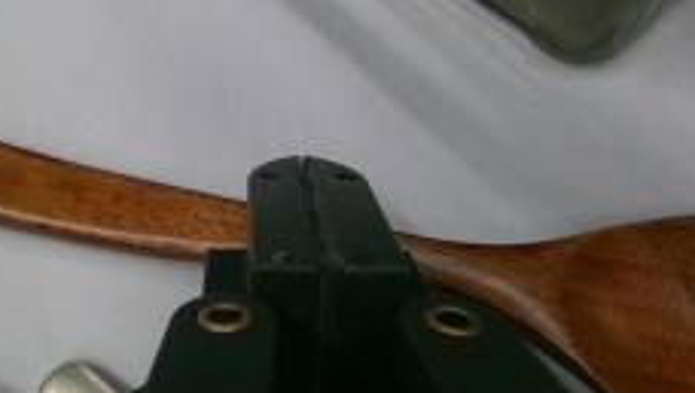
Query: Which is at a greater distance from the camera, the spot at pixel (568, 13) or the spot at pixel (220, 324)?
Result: The spot at pixel (568, 13).
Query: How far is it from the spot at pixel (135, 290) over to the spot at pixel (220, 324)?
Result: 0.053 metres.
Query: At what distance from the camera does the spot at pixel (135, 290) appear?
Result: 0.115 metres.
